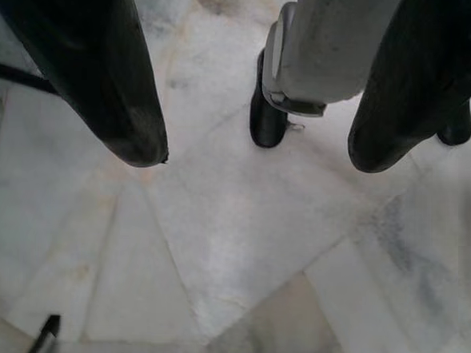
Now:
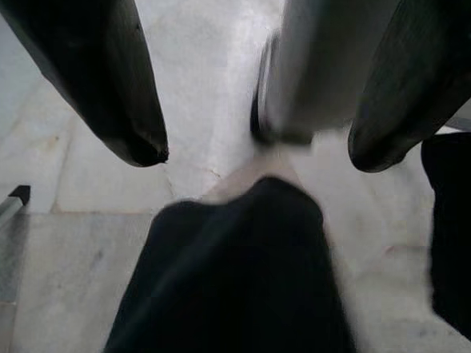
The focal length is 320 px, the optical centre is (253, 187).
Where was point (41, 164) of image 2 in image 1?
[72, 294]
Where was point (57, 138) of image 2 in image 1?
[86, 268]
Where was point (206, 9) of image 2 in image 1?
[231, 137]
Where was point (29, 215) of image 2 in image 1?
[60, 343]
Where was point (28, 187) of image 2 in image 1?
[58, 317]
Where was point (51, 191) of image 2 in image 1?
[81, 320]
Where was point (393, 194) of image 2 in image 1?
[418, 326]
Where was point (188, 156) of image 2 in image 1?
[213, 287]
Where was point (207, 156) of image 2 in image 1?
[232, 288]
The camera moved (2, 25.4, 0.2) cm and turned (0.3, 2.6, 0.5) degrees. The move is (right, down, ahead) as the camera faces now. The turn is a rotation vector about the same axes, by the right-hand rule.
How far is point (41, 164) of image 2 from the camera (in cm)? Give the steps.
In image 1: (72, 294)
Lens distortion: small
Without the rotation = (72, 294) rotated by (-0.3, -2.6, -0.5) degrees = (53, 301)
Parallax in y = 301 - 164 = 137 px
Pixels from centre = 301 - 187 = 114 px
Depth = (focal length * move down - pixels from centre * move ahead) / parallax = (320 * 25.4 - 114 * 0.2) / 137 = (8128 - 22.8) / 137 = 8105.2 / 137 = 59.2 cm
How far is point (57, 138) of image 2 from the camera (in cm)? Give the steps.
In image 1: (86, 268)
Lens distortion: small
Without the rotation = (86, 268) rotated by (-0.3, -2.6, -0.5) degrees = (68, 273)
Parallax in y = 273 - 138 = 135 px
Pixels from centre = 273 - 187 = 86 px
Depth = (focal length * move down - pixels from centre * move ahead) / parallax = (320 * 25.4 - 86 * 0.2) / 135 = (8128 - 17.2) / 135 = 8110.8 / 135 = 60.1 cm
